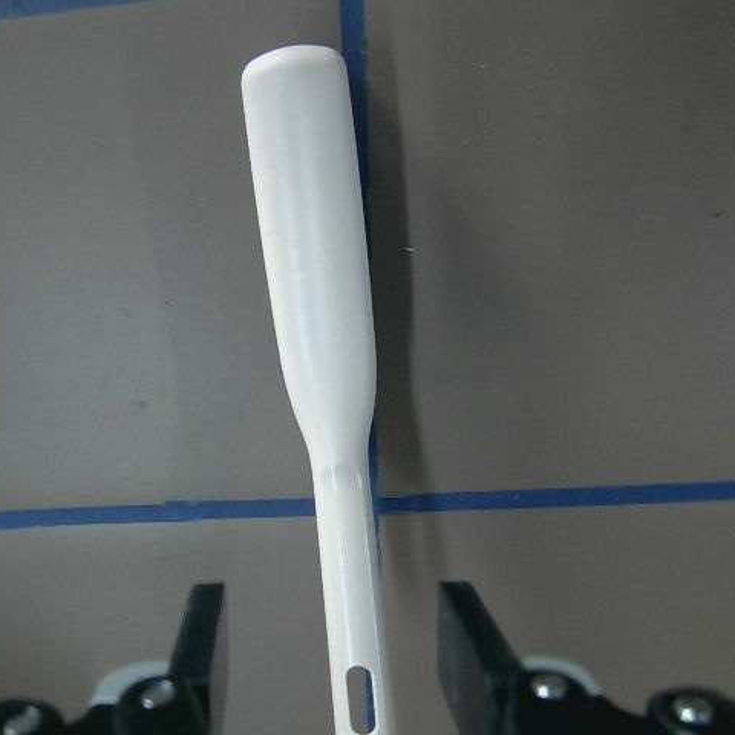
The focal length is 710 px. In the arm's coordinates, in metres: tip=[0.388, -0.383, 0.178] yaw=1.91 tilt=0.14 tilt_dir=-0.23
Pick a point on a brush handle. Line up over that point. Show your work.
Brush handle: pixel (294, 88)
Where the gripper would land: (334, 451)
Gap right in the picture ~ -0.014 m
Gap up in the picture ~ 0.134 m
Picture right, in the arm's axes = (cos(yaw), sin(yaw)) = (cos(1.91), sin(1.91)) = (-0.333, 0.943)
Picture up, in the arm's axes = (-sin(yaw), cos(yaw)) = (-0.943, -0.333)
Move = gap right * picture right + gap up * picture up = -0.014 * (-0.333, 0.943) + 0.134 * (-0.943, -0.333) = (-0.122, -0.058) m
Target = tip + move = (0.388, -0.383) + (-0.122, -0.058) = (0.266, -0.441) m
Distance to move = sqrt((-0.122)**2 + (-0.058)**2) = 0.135 m
Lined up to begin with (within 0.02 m)? 0.135 >= 0.02, so no
